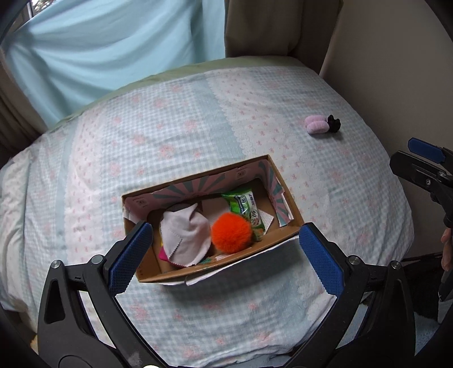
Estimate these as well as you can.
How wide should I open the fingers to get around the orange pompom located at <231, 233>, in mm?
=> Just about 74 mm.
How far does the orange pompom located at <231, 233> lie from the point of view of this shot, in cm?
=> Roughly 28.2 cm from the viewpoint.
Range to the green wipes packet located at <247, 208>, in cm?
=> Depth: 34.6 cm.
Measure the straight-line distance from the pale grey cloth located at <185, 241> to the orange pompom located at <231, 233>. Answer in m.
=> Just about 0.093 m.
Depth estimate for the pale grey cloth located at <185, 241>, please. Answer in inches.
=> About 12.1 in.
